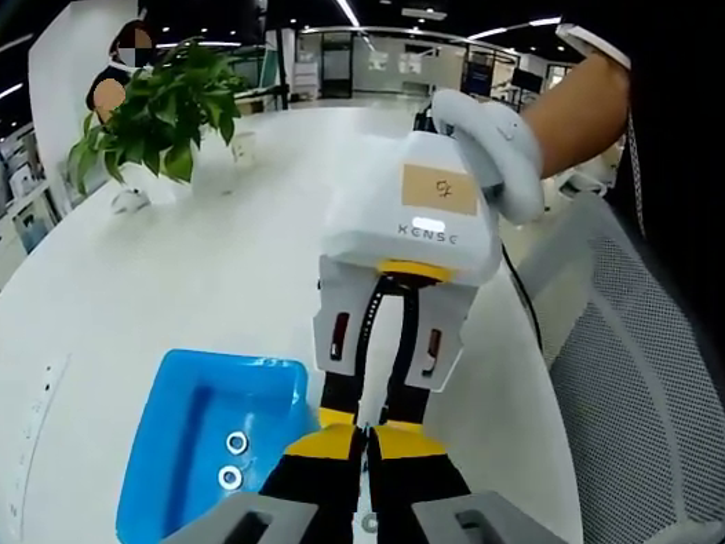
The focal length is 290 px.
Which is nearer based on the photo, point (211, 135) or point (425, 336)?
point (425, 336)

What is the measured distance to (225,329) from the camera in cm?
27.9

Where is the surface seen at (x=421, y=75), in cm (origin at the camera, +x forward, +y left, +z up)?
(482.5, -116.3, 401.2)

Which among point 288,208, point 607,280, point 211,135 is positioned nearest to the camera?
point 607,280

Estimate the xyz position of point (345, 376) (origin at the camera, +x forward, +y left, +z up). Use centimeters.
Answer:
(15.7, 1.0, -5.9)

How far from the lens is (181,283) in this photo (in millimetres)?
331

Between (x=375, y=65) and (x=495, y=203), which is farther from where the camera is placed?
(x=375, y=65)

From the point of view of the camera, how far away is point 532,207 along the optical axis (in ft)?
0.319

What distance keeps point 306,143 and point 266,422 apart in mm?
803

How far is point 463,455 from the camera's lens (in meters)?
0.186

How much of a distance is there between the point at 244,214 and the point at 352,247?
0.427 metres

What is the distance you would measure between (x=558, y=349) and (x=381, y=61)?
6.282m

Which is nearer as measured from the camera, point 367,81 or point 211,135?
point 211,135

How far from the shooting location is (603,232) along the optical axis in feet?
0.801

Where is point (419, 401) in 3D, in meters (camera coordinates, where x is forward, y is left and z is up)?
(0.154, -0.033, -0.074)

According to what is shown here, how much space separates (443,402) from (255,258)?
290 mm

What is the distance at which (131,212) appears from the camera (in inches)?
19.91

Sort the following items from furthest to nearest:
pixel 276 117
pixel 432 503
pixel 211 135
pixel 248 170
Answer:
pixel 276 117 → pixel 211 135 → pixel 248 170 → pixel 432 503

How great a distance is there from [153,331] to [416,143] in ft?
1.088

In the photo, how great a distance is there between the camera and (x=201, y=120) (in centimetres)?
45.6

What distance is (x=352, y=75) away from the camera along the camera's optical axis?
502.7 cm

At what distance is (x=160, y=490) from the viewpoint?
0.128 metres

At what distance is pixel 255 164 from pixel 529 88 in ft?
16.007
